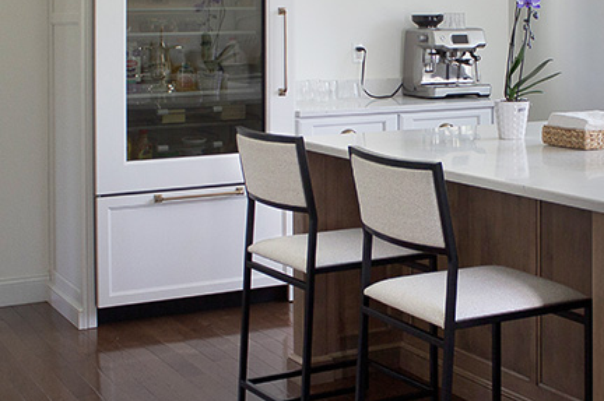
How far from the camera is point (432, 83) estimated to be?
5.57 m

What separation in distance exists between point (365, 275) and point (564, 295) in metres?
0.60

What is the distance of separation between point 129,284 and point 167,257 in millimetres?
193

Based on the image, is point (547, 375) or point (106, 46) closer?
point (547, 375)

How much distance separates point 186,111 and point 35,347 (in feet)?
3.81

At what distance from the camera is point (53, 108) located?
17.3ft

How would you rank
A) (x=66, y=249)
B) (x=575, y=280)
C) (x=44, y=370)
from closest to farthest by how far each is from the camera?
1. (x=575, y=280)
2. (x=44, y=370)
3. (x=66, y=249)

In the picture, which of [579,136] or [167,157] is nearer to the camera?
[579,136]

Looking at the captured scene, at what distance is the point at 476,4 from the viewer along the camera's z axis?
233 inches

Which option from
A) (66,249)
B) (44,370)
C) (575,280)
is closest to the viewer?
(575,280)

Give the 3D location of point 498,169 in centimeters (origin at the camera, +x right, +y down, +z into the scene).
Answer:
(51, -8, 300)

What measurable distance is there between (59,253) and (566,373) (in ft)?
9.04

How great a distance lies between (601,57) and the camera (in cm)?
646

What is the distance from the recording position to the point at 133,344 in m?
4.70

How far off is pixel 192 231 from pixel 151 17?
36.6 inches

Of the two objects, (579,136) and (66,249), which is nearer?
(579,136)

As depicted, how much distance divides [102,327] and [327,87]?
1.58 meters

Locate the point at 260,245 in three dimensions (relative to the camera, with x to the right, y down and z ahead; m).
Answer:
(-0.13, 0.14, 3.67)

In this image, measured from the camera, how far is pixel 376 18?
5731 mm

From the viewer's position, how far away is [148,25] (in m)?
4.97

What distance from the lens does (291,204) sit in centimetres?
341

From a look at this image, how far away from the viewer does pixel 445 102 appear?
5528 millimetres

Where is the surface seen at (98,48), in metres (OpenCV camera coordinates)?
(-0.82, -0.62, 4.83)
